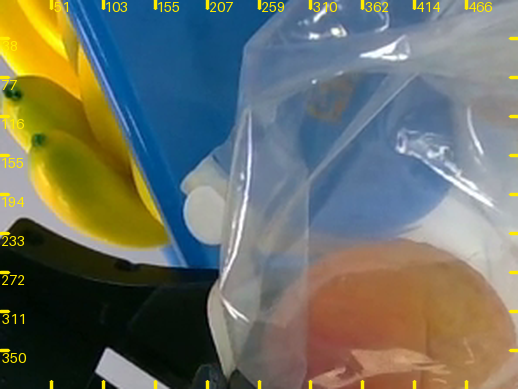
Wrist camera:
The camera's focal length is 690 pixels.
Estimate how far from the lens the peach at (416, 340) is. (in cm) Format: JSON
{"value_cm": 17.1}

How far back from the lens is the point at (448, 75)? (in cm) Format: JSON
{"value_cm": 21.4}

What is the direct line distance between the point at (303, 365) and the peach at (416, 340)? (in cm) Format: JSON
{"value_cm": 3.1}

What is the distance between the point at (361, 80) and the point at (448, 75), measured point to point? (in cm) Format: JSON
{"value_cm": 2.7}

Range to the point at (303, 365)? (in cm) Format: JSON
{"value_cm": 16.0}

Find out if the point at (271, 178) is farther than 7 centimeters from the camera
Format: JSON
{"value": true}

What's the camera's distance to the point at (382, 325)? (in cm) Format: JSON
{"value_cm": 17.1}

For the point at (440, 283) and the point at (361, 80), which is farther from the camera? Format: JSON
{"value": "point at (361, 80)"}

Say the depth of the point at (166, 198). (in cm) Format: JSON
{"value_cm": 22.6}

